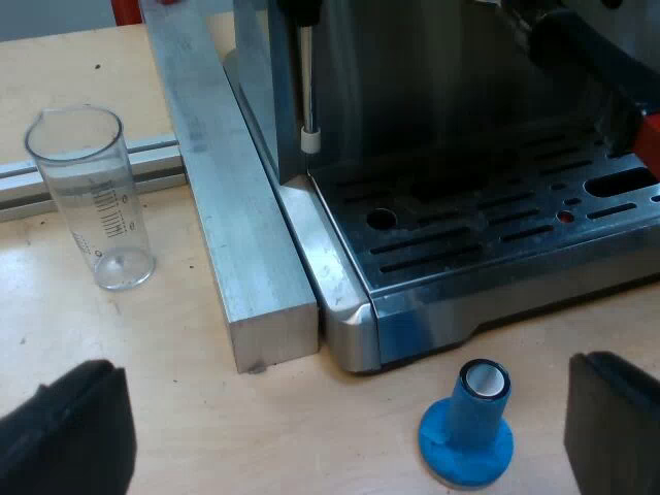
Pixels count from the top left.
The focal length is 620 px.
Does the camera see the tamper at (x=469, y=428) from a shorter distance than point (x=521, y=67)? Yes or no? yes
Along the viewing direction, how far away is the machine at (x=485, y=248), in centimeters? Looks like 37.6 centimeters.
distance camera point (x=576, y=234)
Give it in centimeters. The camera is 38.5 centimeters from point (x=576, y=234).
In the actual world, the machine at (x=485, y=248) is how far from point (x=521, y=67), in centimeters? Just about 13.1 centimeters.
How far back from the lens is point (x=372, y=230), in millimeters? Roughly 384 millimeters.
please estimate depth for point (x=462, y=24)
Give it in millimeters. Around 375 millimeters.
